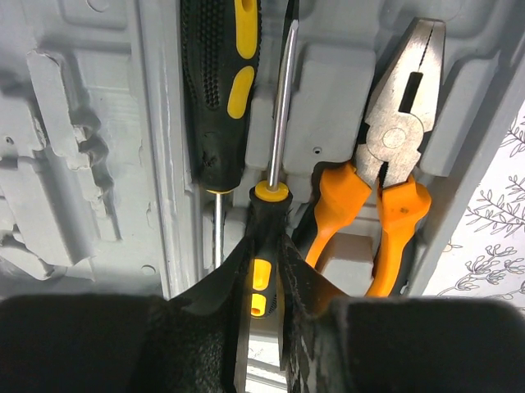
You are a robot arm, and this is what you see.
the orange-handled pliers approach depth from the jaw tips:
1.2 cm
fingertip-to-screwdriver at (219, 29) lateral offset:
Left 1.3 cm
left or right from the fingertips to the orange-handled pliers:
Right
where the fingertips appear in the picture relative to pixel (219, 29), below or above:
Below
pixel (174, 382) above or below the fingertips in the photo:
Below
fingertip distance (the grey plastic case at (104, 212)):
8.4 cm
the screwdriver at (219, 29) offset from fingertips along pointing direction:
1.6 cm
